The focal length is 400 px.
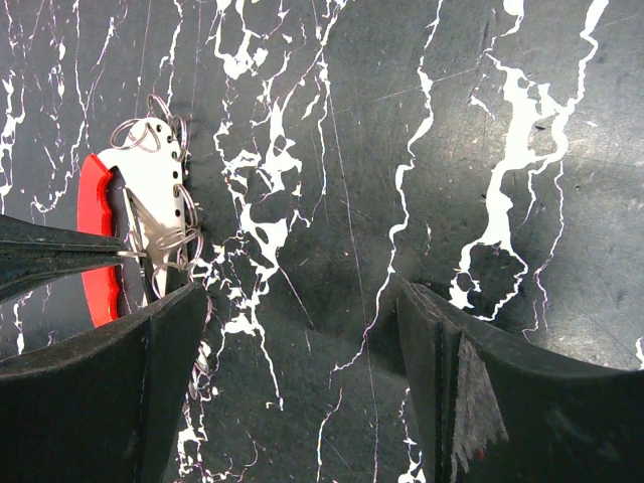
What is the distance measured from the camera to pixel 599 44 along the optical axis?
0.13 meters

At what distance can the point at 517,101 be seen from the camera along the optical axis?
138mm

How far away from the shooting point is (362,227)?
0.17 m

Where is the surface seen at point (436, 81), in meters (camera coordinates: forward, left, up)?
(0.148, -0.043, 0.062)

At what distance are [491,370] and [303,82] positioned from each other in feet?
0.47

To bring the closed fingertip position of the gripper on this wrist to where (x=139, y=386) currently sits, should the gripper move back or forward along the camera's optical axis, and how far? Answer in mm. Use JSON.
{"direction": "back", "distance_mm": 59}

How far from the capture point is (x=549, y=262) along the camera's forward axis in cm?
13.9

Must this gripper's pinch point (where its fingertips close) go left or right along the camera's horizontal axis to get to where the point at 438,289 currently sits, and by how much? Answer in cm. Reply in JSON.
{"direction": "right", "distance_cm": 5.4}

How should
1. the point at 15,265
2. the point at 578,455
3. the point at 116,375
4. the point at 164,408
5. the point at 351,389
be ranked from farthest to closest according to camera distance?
1. the point at 351,389
2. the point at 15,265
3. the point at 164,408
4. the point at 116,375
5. the point at 578,455

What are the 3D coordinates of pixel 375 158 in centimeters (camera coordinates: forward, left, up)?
(16.2, -2.2, 3.5)

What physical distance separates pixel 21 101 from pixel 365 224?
25.3 centimetres

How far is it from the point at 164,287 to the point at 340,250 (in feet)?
0.35

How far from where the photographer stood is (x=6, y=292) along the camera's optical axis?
177 millimetres

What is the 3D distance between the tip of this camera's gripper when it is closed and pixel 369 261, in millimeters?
36

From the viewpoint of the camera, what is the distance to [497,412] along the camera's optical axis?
0.230 ft

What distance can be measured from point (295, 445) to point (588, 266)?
154 mm

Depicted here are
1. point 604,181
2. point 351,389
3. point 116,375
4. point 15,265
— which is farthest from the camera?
point 351,389

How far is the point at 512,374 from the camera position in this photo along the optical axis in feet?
0.21

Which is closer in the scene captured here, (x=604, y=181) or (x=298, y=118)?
(x=604, y=181)

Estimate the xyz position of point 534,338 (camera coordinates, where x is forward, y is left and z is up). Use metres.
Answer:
(0.144, -0.078, -0.034)

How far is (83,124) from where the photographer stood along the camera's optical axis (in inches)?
9.33

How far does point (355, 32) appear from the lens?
159mm

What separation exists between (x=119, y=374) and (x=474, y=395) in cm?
7.3

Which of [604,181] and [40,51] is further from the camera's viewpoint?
[40,51]

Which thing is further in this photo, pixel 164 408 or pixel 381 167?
pixel 381 167

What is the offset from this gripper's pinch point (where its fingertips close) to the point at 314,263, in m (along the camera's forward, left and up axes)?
(0.031, -0.004, 0.009)

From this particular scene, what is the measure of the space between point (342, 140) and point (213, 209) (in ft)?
0.25
